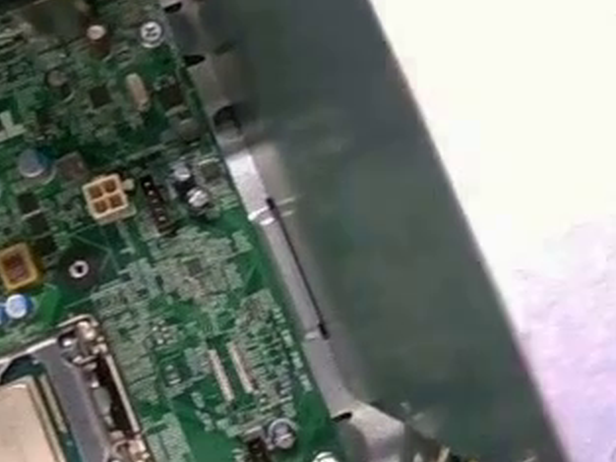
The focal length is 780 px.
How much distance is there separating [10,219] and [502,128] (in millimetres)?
166

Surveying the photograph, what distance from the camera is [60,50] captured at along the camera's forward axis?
0.220 metres

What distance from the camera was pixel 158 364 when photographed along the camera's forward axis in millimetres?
213

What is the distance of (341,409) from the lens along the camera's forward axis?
226 mm

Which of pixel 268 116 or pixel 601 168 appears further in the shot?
pixel 268 116

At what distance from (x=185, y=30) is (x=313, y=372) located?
0.354 ft

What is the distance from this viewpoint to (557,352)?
81mm

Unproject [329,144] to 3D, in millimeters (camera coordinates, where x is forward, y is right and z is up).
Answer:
(129, 3, 14)

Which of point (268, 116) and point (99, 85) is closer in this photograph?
point (268, 116)

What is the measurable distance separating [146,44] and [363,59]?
0.472 ft

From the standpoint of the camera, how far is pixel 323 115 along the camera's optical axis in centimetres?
12.5

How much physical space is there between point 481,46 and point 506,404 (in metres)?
0.040

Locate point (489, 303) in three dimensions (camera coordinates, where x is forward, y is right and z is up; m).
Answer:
(0.084, 0.019, -0.008)

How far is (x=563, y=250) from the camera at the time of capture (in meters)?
0.082

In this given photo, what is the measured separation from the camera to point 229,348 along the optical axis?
21.6 centimetres

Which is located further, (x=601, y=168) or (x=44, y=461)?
(x=44, y=461)

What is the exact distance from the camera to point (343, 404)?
226mm

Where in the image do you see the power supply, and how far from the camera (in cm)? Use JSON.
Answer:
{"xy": [542, 130], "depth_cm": 8.3}
